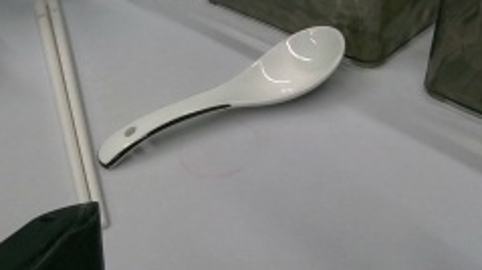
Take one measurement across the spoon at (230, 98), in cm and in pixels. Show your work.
Actual size ≈ 13.4 cm
Edges: (101, 163), (344, 41)
Size in pixels = √((344 − 101)² + (163 − 41)²) = 272 px
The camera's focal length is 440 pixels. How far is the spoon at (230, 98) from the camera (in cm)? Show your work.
Distance from the camera = focal length × actual size / size in pixels = 440 × 13.4 / 272 = 21.7 cm
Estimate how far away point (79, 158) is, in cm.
21.8
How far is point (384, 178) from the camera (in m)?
0.187
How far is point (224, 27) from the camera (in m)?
0.287
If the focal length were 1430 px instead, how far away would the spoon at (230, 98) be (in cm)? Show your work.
Distance from the camera = focal length × actual size / size in pixels = 1430 × 13.4 / 272 = 70.4 cm
